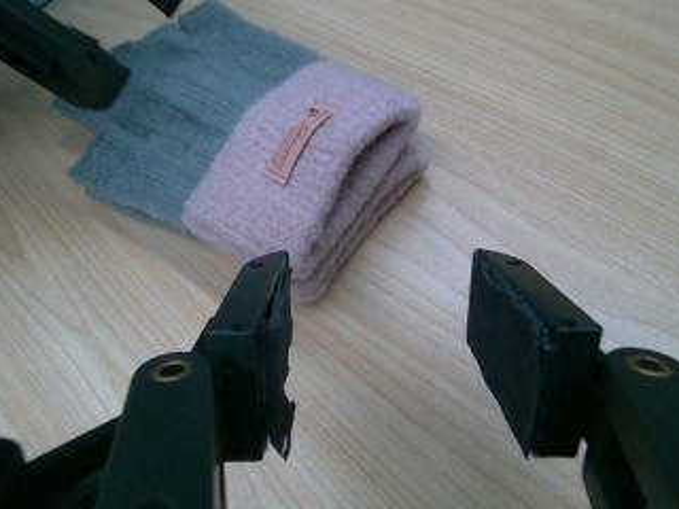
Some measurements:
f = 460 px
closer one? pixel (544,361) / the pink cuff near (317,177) Pixel (544,361) is closer to the camera.
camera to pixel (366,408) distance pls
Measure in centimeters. I'd say 14.7 cm.
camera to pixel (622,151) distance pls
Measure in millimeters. Roughly 180 mm.
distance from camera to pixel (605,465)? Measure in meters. Pixel (605,465) sits about 0.067 m away.
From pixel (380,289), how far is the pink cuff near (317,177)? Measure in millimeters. approx 48 mm
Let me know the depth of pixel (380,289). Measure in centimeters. 16.6 cm, roughly.
